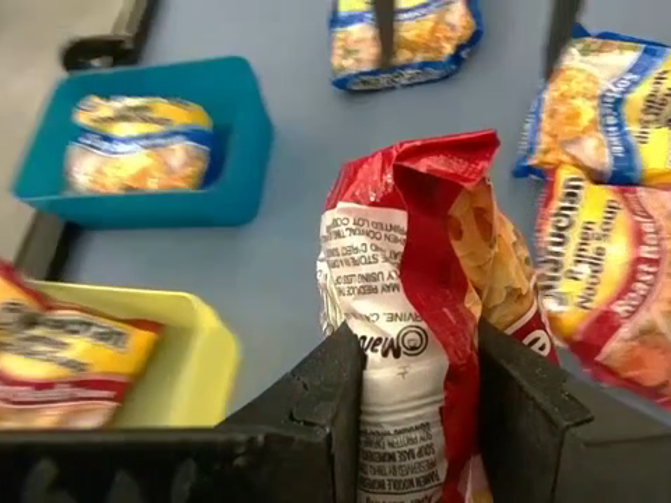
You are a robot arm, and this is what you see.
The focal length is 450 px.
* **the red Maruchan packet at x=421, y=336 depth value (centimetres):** 8
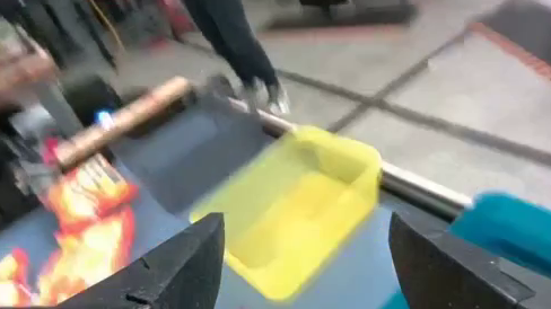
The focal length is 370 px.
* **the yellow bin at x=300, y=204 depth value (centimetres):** 45
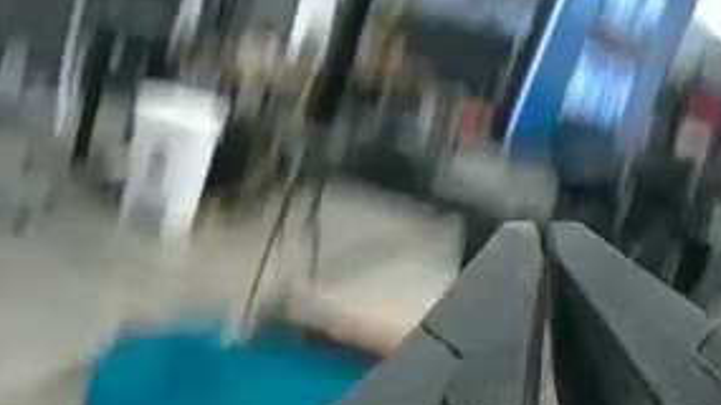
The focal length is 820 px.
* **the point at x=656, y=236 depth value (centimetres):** 66
